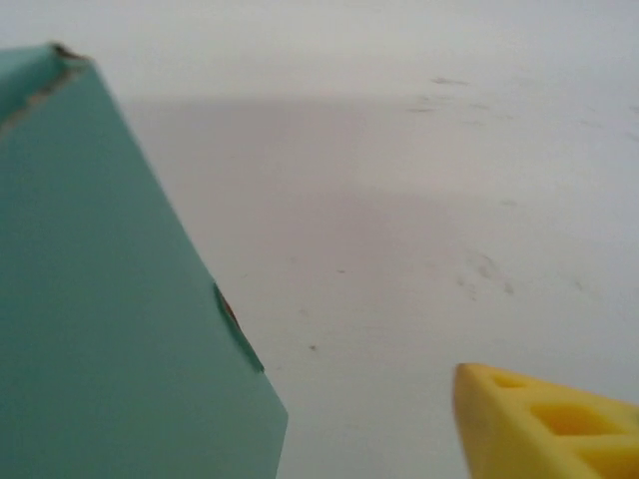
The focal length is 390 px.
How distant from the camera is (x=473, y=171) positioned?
232 millimetres

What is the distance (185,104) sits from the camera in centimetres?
27.5

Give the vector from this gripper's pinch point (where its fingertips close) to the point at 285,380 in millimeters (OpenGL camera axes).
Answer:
(-19, -34, -99)

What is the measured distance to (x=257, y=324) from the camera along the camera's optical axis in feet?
0.67

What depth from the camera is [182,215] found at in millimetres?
237

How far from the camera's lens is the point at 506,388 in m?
0.08

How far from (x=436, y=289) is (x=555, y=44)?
202mm

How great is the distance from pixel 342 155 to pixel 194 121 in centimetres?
10.8

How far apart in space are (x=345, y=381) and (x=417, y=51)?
9.00 inches

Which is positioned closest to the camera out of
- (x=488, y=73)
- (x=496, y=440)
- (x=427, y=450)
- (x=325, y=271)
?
(x=496, y=440)

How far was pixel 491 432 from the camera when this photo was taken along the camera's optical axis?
6.7cm

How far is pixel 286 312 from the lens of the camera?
206mm

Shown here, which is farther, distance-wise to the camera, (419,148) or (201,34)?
(201,34)

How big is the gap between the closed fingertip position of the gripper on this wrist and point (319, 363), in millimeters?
104

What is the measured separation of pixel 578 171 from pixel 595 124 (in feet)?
0.13

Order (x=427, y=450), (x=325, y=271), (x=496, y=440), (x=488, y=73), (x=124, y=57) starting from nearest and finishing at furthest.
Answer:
(x=496, y=440) → (x=427, y=450) → (x=325, y=271) → (x=488, y=73) → (x=124, y=57)

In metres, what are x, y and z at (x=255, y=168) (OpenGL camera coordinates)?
(-0.042, 0.045, -0.247)

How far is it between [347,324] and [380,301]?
2.1cm

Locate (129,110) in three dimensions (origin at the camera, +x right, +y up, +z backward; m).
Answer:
(-0.137, 0.092, -0.277)

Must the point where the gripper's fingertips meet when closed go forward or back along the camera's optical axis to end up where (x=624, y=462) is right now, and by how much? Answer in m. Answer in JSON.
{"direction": "back", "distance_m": 0.037}

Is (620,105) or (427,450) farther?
(620,105)

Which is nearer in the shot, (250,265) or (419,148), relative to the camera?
(250,265)

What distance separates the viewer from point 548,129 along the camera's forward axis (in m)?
0.24

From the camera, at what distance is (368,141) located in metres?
0.25

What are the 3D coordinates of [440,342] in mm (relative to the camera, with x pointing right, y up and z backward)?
(59, -52, -193)

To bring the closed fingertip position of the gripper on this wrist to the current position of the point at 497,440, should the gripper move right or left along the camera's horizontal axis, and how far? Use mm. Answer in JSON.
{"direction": "right", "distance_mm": 29}

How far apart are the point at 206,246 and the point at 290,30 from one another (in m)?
0.18
